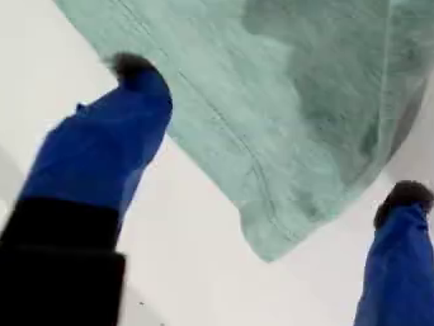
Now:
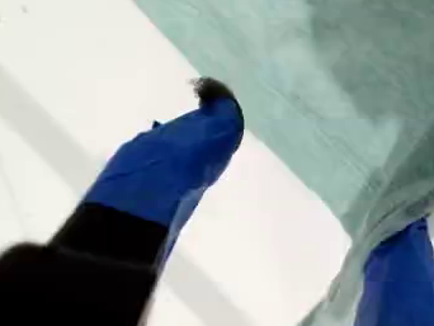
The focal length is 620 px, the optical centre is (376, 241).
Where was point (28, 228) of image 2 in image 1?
out of view
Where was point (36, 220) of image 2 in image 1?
out of view
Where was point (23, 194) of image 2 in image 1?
out of view
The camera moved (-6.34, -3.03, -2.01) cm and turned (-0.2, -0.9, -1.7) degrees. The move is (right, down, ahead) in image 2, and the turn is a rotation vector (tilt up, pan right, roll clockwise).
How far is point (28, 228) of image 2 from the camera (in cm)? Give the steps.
Same point in image 1: out of view, so can't triangulate
Depth ~ 35.9 cm
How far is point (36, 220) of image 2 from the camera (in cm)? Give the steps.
Same point in image 1: out of view, so can't triangulate
Depth ~ 35.1 cm
